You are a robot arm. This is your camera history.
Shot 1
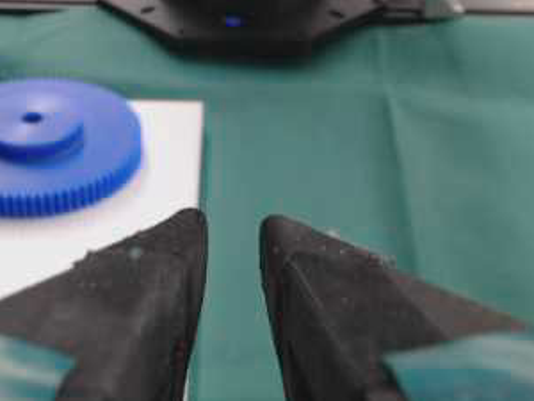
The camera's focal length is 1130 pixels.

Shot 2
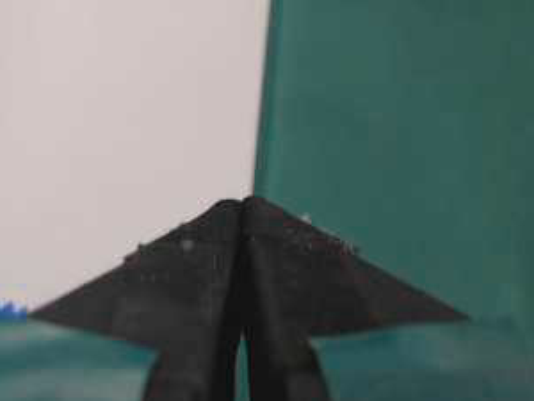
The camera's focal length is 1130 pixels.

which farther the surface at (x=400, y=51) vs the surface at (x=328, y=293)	The surface at (x=400, y=51).
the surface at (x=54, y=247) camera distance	13.6 in.
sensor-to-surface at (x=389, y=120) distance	15.6 in.
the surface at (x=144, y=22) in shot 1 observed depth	30.2 in.
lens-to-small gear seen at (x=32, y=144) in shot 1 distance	23.9 in.
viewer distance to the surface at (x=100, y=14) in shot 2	16.6 in.
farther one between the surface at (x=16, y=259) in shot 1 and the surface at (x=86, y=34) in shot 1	The surface at (x=86, y=34) in shot 1.
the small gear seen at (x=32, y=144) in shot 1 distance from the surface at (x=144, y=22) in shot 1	7.4 in.
